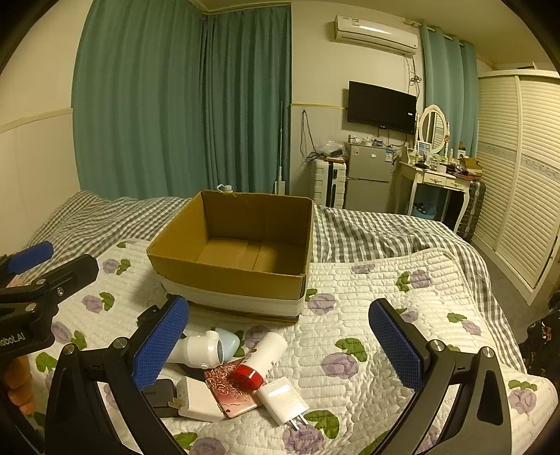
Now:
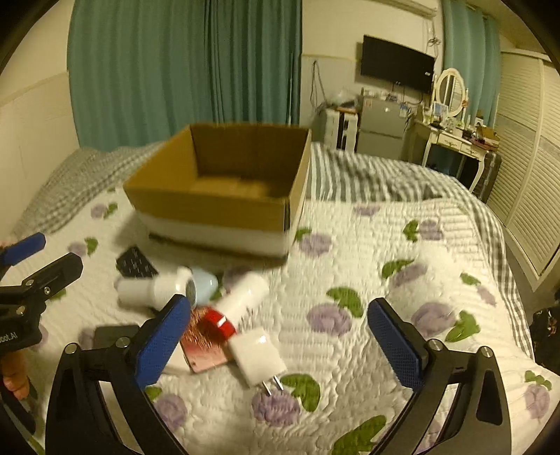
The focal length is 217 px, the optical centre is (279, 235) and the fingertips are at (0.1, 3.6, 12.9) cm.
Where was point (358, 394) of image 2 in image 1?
[370, 419]
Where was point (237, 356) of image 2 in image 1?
[265, 401]
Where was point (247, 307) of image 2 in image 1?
[272, 362]
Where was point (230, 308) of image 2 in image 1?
[257, 363]
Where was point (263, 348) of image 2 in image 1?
[288, 392]
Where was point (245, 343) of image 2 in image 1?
[272, 390]
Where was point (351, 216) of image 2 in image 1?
[350, 275]
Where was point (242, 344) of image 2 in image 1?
[269, 391]
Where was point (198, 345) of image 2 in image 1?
[230, 395]
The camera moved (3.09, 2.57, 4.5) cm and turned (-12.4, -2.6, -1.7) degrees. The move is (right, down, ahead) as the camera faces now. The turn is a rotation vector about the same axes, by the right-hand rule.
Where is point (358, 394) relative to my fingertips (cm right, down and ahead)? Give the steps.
In image 1: (370, 419)
Lens distortion: too large to triangulate
Depth ≈ 14.8 cm
Right of the camera ≈ 7.2 cm
Down from the camera ≈ 14.6 cm
From the fingertips = (right, down, depth) - fingertips = (7.2, 14.6, 14.8) - (0.1, 3.6, 12.9) = (7.1, 11.0, 1.9) cm
Between the fingers? no
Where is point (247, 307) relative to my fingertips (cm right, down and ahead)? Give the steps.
In image 1: (272, 362)
Lens distortion: noticeable, but triangulation still works here
Corrected for the turn = (272, 362) rotated by (12.4, 2.6, 1.7) degrees = (279, 305)
Parallax in x = 279 - 247 = 32 px
Pixels from centre = 279 - 279 = 0 px
Depth = (focal length * move right - pixels from centre * move ahead) / parallax = (217 * 3.09 - 0 * 4.5) / 32 = (670.53 - 0) / 32 = 670.53 / 32 = 21.0 cm
Right of the camera ≈ -3.2 cm
Down from the camera ≈ 7.4 cm
From the fingertips = (right, down, depth) - fingertips = (-3.2, 7.4, 21.0) - (0.1, 3.6, 12.9) = (-3.3, 3.8, 8.1) cm
Between the fingers? no
